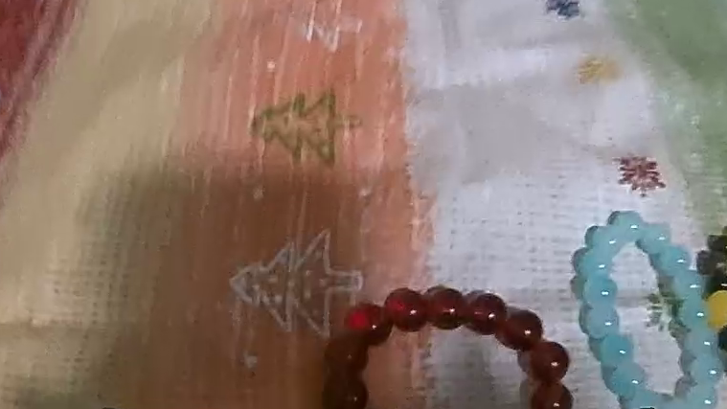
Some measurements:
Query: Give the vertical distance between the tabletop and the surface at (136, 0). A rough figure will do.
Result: Measured up from the tabletop, the surface at (136, 0) is at 0 inches.
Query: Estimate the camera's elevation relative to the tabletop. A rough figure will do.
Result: The camera is 7 inches above the tabletop.
